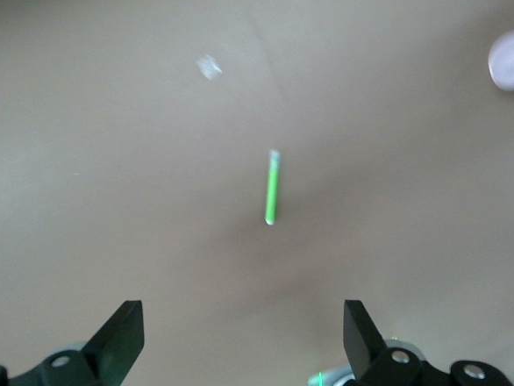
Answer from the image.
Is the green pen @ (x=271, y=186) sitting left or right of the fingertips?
Right
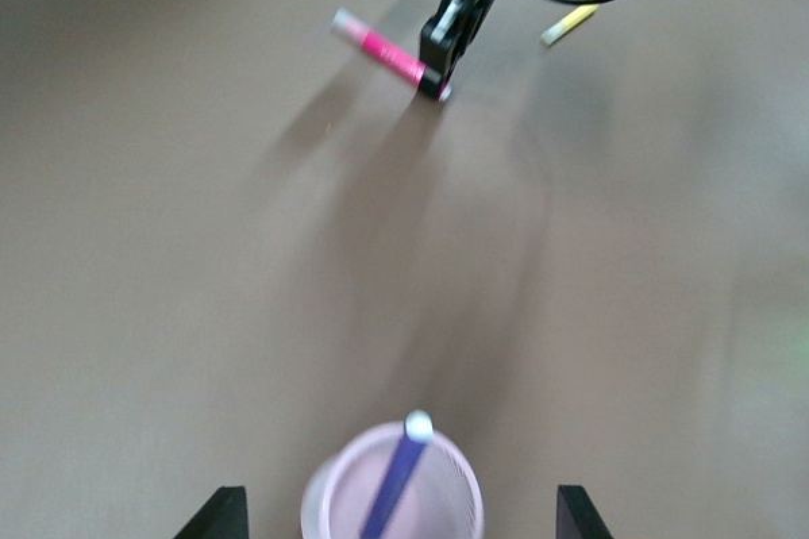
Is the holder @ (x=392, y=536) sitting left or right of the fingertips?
Left
